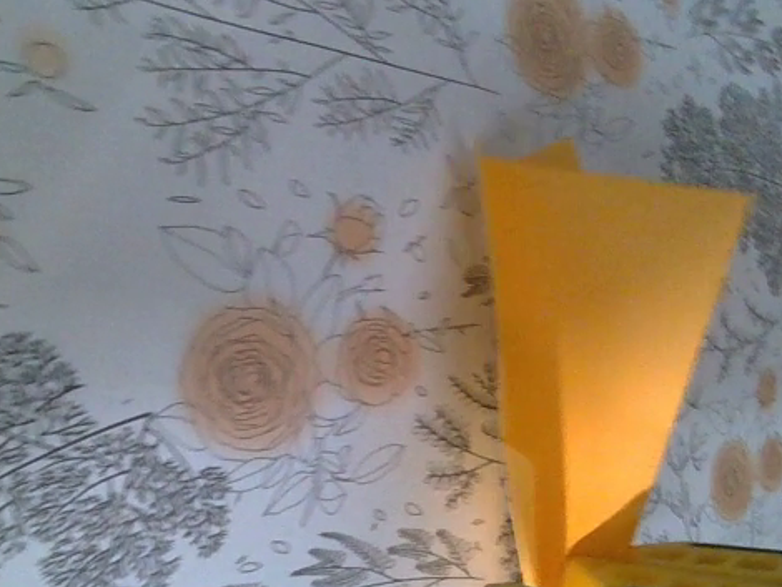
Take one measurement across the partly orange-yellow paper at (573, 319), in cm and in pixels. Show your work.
Physical size ≈ 10.9 cm
Edges: (514, 518), (616, 177)
Size in pixels = √((616 - 514)² + (518 - 177)²) = 356 px
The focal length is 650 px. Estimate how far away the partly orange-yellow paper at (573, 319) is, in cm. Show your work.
Distance = focal length × physical size / size in pixels = 650 × 10.9 / 356 = 19.9 cm
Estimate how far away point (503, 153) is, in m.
0.222
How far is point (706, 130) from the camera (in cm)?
29.2
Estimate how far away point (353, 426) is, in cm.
19.0
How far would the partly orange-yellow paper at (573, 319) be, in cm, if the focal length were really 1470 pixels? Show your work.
Distance = focal length × physical size / size in pixels = 1470 × 10.9 / 356 = 45.0 cm
